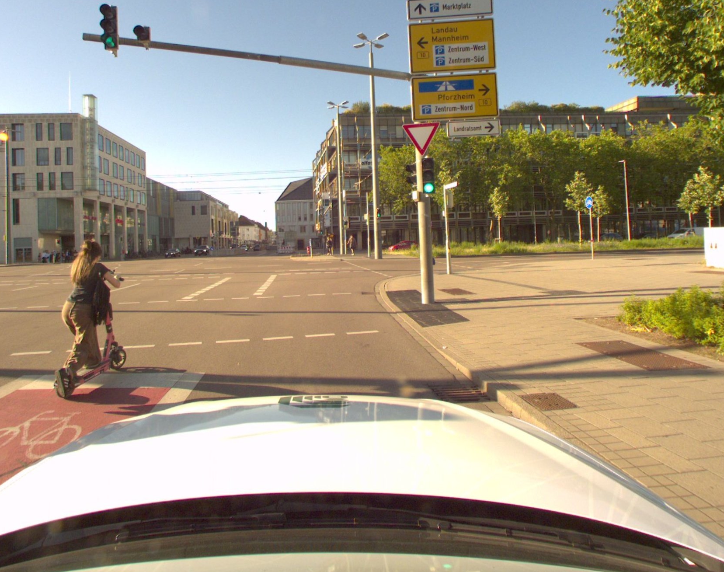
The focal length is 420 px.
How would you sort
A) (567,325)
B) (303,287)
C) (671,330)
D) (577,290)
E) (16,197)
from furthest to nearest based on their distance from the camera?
1. (16,197)
2. (303,287)
3. (577,290)
4. (567,325)
5. (671,330)

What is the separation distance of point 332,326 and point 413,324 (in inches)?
55.7

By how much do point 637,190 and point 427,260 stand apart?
162 ft

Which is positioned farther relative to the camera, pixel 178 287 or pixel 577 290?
pixel 178 287

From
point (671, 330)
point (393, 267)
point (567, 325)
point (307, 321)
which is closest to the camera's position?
point (671, 330)

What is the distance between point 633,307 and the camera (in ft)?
23.4

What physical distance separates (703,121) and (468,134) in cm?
412

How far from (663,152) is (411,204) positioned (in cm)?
3359

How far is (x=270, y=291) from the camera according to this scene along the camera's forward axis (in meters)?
12.5

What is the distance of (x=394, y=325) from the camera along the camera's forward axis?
7.64 meters

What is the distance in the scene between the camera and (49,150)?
174 ft

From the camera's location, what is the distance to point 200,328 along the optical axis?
7.29m

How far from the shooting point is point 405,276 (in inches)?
661

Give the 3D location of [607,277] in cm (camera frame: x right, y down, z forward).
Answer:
(736, -33, 1402)

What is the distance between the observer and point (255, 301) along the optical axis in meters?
10.5

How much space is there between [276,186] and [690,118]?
28.1m

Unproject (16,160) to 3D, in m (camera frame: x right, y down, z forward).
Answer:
(-48.50, -17.14, 52.44)

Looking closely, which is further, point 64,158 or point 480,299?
point 64,158

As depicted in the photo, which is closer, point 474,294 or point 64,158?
point 474,294

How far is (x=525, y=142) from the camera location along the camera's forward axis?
54.7m

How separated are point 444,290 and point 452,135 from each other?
14.5ft

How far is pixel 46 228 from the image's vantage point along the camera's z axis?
5402 cm

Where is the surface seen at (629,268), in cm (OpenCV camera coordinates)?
(955, -71, 1677)
